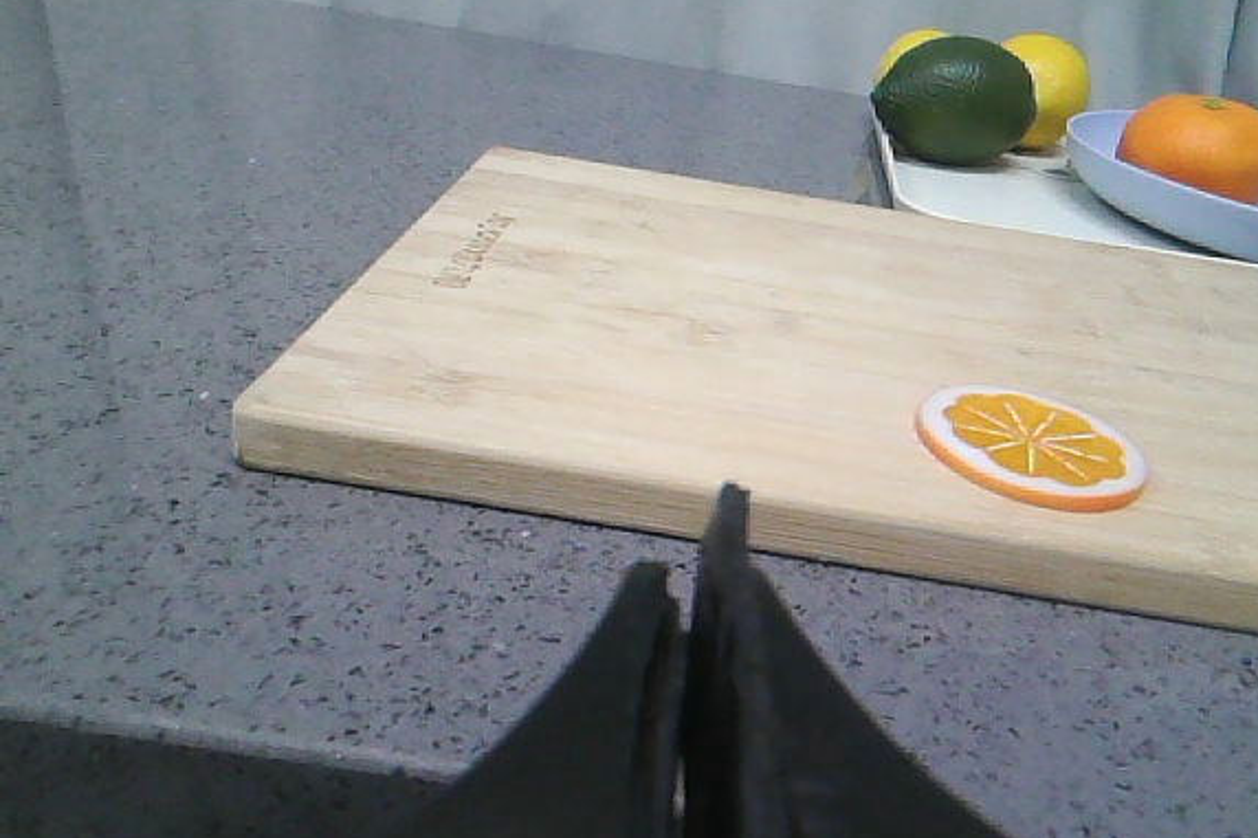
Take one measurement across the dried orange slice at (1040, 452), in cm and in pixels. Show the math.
True size ≈ 5.7 cm
Opposite edges: (920, 412), (1141, 486)
Size in the image = √((1141 − 920)² + (486 − 412)²) = 233 px
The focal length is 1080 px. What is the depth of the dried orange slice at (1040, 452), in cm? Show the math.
Depth = focal length × true size / size in the image = 1080 × 5.7 / 233 = 26.4 cm
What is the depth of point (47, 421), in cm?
26.1
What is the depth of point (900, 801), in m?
0.07
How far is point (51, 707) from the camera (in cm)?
18.5
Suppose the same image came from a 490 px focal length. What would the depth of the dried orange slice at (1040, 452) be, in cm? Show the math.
Depth = focal length × true size / size in the image = 490 × 5.7 / 233 = 12.0 cm
